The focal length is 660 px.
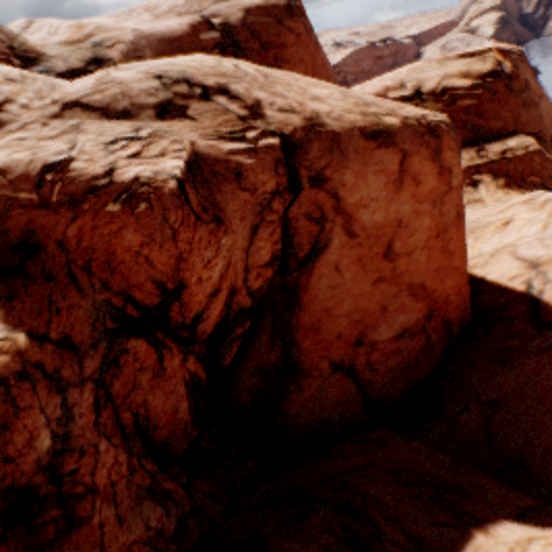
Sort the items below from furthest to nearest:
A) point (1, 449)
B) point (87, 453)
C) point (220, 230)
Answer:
1. point (220, 230)
2. point (87, 453)
3. point (1, 449)

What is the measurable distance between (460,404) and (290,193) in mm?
8922

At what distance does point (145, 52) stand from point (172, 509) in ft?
52.8

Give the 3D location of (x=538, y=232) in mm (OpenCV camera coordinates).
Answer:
(9783, -1855, 26593)

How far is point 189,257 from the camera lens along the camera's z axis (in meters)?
16.2

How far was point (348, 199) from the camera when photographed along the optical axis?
20699 millimetres

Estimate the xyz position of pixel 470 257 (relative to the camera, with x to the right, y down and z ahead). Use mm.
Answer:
(7678, -958, 28114)

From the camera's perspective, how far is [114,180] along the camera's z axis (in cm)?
1596

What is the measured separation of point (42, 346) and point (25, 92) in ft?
28.4

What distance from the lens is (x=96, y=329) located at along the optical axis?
15490 mm

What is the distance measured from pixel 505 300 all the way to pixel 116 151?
15.3 meters

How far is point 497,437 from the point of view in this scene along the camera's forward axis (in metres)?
21.5

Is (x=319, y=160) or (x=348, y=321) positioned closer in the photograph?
(x=319, y=160)

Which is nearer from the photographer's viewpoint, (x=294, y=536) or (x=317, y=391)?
(x=294, y=536)

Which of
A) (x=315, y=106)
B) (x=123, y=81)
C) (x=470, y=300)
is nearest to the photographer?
(x=123, y=81)

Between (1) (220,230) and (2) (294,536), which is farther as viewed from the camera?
(1) (220,230)

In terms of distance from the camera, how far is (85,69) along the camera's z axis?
72.0 ft

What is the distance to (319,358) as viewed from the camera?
69.3ft

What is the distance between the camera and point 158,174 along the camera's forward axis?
16.1 m

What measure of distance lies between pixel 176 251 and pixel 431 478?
318 inches

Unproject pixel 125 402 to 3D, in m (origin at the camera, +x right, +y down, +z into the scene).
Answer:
(-3.54, 2.82, 15.44)

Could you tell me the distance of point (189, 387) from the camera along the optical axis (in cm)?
1687

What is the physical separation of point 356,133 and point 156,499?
40.6 ft
